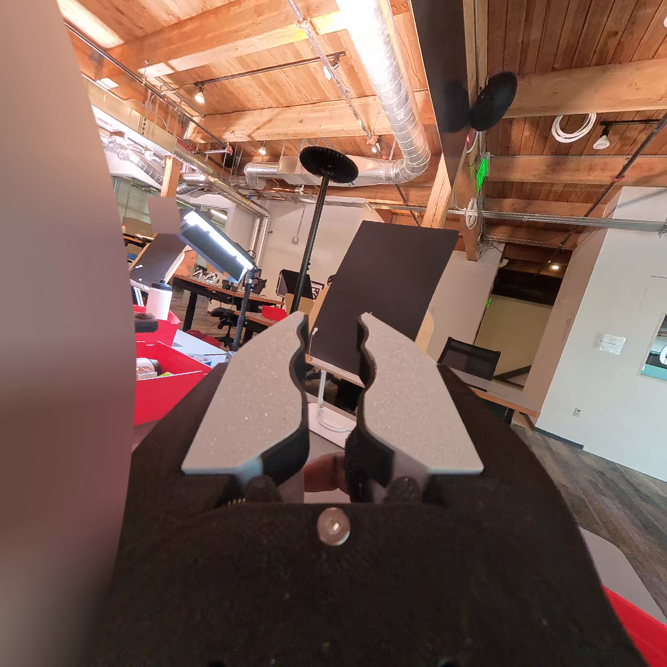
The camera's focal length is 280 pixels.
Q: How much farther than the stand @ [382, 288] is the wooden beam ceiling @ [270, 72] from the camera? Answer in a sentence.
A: Relative to the stand @ [382, 288], the wooden beam ceiling @ [270, 72] is further back by 2.59 m.
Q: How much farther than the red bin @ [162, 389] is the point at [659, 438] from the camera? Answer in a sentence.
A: Relative to the red bin @ [162, 389], the point at [659, 438] is further back by 2.90 m.
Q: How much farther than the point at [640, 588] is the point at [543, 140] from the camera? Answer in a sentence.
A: Relative to the point at [640, 588], the point at [543, 140] is further back by 2.78 m.
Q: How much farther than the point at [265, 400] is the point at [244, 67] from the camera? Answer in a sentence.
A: Relative to the point at [265, 400], the point at [244, 67] is further back by 3.29 m.
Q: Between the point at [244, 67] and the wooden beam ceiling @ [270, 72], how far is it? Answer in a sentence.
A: The direct distance between the wooden beam ceiling @ [270, 72] and the point at [244, 67] works out to 0.34 m.
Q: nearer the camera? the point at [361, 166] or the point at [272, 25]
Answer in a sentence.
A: Between the point at [361, 166] and the point at [272, 25], the one closer to the camera is the point at [272, 25].
